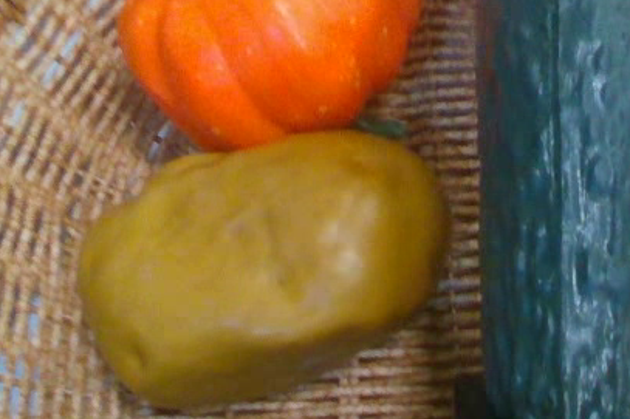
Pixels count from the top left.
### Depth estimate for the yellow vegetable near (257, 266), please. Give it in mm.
211 millimetres

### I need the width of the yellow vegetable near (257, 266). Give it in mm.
60 millimetres

